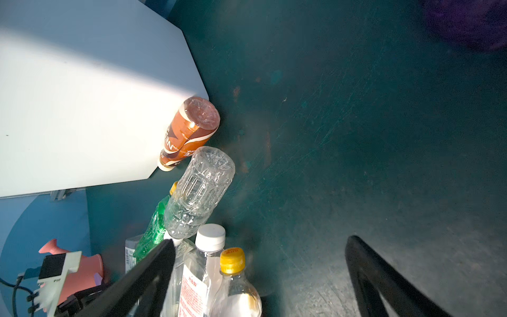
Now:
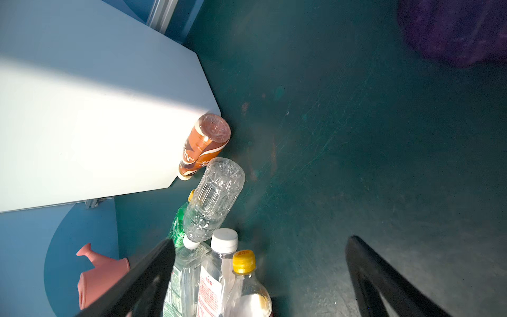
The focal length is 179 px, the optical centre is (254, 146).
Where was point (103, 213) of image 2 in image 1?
[71, 206]
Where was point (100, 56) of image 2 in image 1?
[59, 15]
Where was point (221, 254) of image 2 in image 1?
[206, 253]
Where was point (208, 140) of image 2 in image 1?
[195, 127]
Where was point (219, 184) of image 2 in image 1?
[206, 176]
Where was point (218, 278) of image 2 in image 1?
[202, 277]
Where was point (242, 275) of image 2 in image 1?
[231, 275]
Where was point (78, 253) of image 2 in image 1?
[41, 251]
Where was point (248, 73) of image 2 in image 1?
[241, 54]
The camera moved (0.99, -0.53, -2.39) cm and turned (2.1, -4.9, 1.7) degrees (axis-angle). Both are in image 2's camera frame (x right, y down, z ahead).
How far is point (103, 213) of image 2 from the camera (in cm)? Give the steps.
Same point in image 1: (71, 206)
Lens distortion: small
Corrected for the turn = (71, 206) rotated by (-2.1, 4.9, -1.7) degrees = (100, 213)
Shift in x = 100 - 103 = -3 px, too small to triangulate
Depth by eye ≈ 77.5 cm
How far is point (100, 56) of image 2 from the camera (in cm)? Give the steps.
Same point in image 1: (59, 15)
Lens distortion: small, but non-square pixels can throw off triangulation
Depth by eye ≈ 21.7 cm
